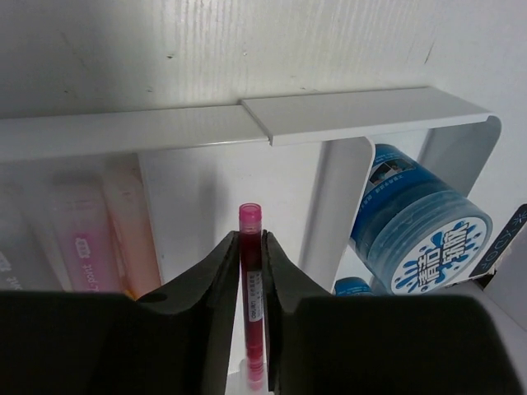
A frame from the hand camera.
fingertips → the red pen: 0.021 m
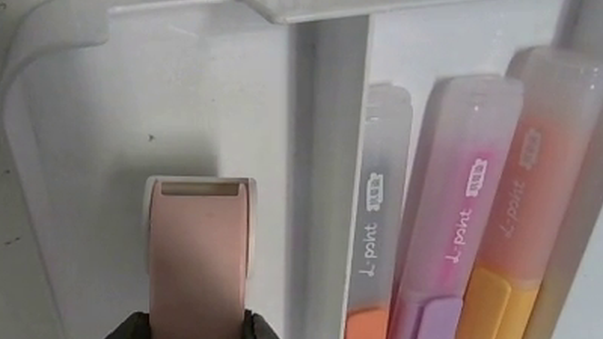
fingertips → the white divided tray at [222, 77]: 0.066 m
